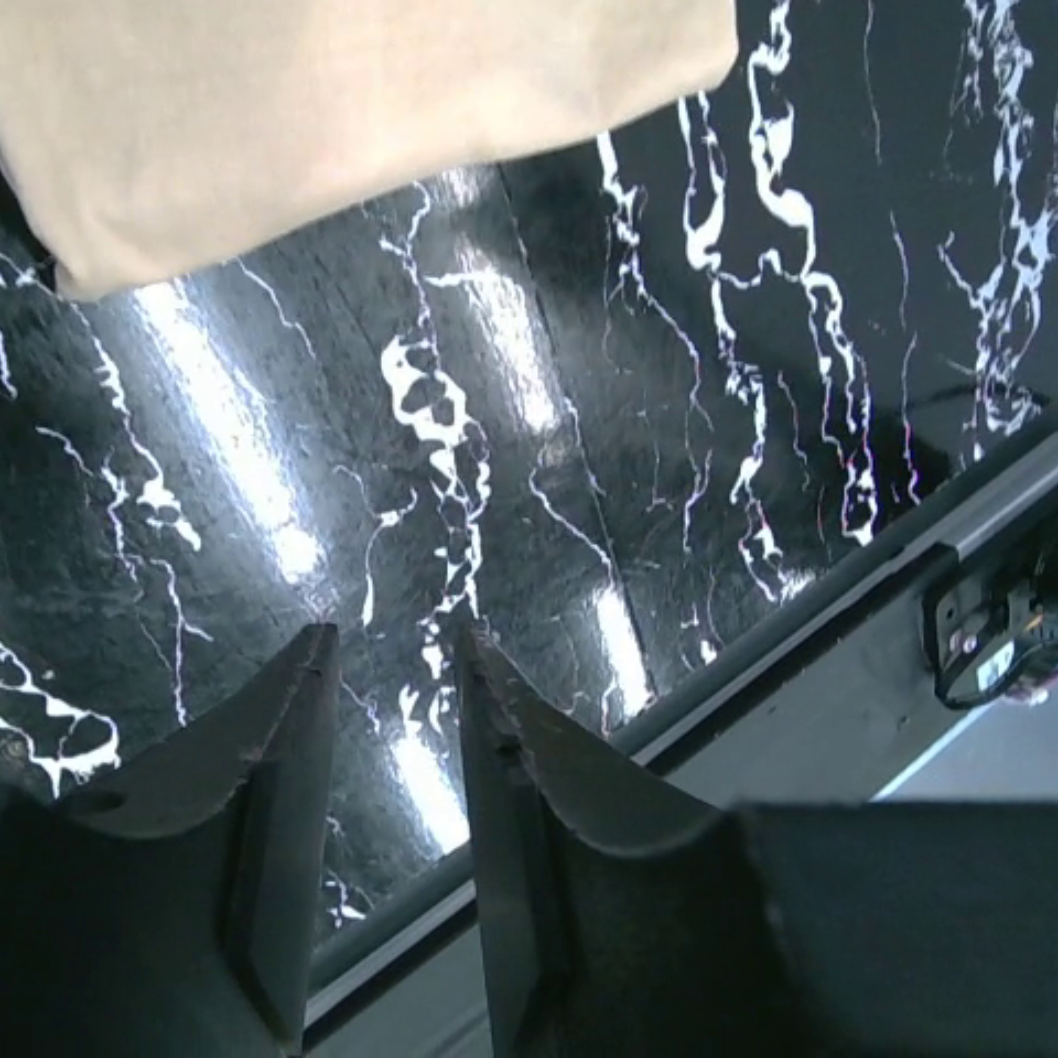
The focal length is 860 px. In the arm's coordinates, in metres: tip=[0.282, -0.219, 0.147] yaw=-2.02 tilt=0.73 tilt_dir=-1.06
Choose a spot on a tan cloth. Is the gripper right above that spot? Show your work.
Tan cloth: pixel (166, 133)
Spot straight below the gripper: (200, 489)
Offset right in the image ≈ -0.011 m
Offset up in the image ≈ 0.096 m
Image right, in the arm's axes = (cos(yaw), sin(yaw)) = (cos(-2.02), sin(-2.02)) = (-0.434, -0.901)
Image up, in the arm's axes = (-sin(yaw), cos(yaw)) = (0.901, -0.434)
Move = offset right * image right + offset up * image up = -0.011 * (-0.434, -0.901) + 0.096 * (0.901, -0.434) = (0.091, -0.032) m
Goal = tip + move = (0.282, -0.219) + (0.091, -0.032) = (0.373, -0.251) m
Length of the move = sqrt(0.091^2 + (-0.032)^2) = 0.096 m
Lined up (within 0.02 m)? 0.096 >= 0.02, so no
